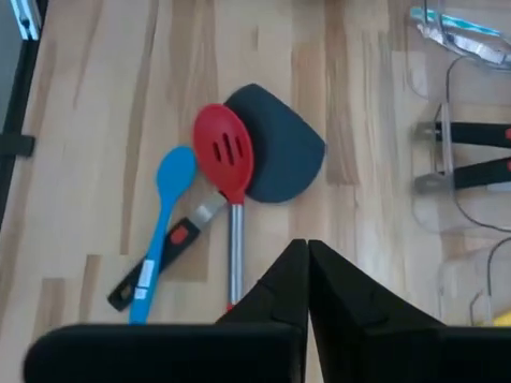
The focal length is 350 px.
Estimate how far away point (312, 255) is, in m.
0.091
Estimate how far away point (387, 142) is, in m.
0.424
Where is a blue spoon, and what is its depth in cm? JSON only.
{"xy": [175, 175], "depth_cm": 39.2}
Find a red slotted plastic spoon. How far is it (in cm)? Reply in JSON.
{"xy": [223, 148], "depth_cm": 38.7}
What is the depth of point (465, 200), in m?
0.410
